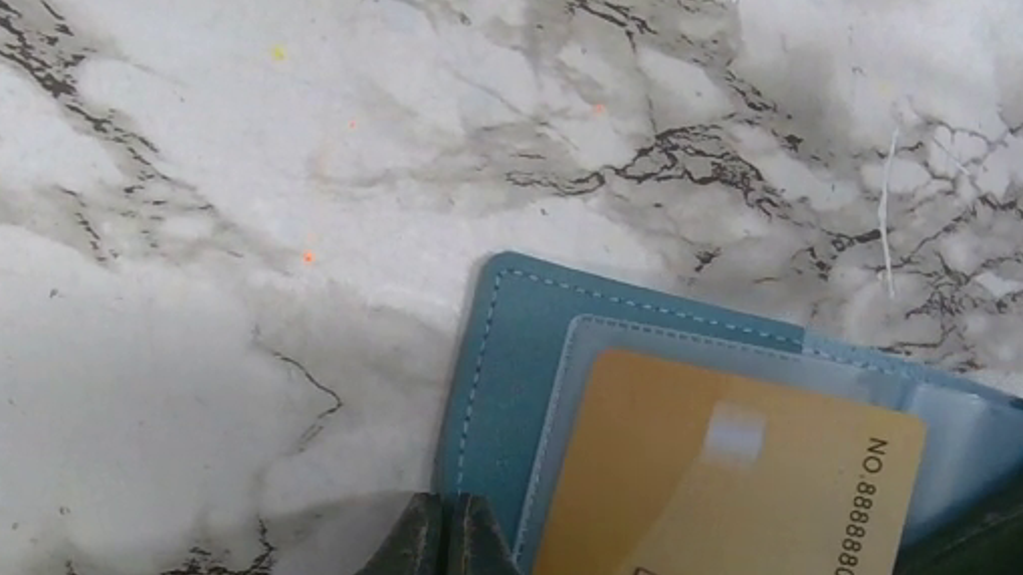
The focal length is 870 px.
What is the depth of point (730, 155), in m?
0.18
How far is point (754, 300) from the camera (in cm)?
18.8
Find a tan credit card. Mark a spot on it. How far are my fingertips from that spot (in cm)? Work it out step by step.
Where the fingertips would meet: pixel (449, 514), depth ≈ 14.9 cm
Tan credit card: pixel (724, 525), depth ≈ 13.2 cm
Forward = object depth - fingertip depth = 13.2 - 14.9 = -1.7 cm
Right of the fingertips ≈ 4.2 cm
Down from the fingertips ≈ 0.0 cm
Straight-line distance = √(forward² + right² + down²) = √((-1.7)² + 4.2² + 0.0²) = 4.5 cm
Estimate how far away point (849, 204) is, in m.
0.20
